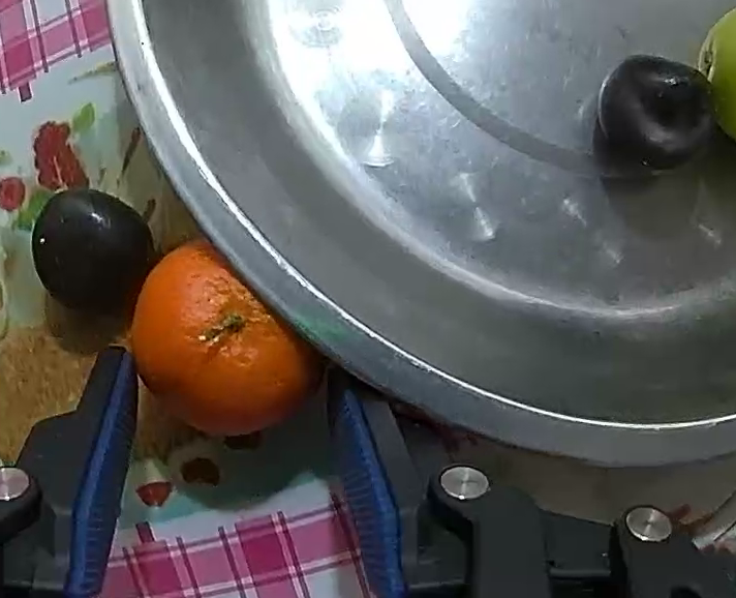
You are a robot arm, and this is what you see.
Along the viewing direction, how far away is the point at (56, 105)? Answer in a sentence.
The distance from the camera to the point at (56, 105) is 5.7 inches.

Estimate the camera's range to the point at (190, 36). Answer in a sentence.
The range from the camera to the point at (190, 36) is 4.9 inches.

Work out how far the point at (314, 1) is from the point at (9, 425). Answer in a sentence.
Measured point to point, the point at (314, 1) and the point at (9, 425) are 5.2 inches apart.

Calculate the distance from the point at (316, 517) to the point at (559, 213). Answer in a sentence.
A straight line from the point at (316, 517) to the point at (559, 213) would be 3.4 inches long.

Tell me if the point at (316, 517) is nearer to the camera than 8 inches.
Yes.

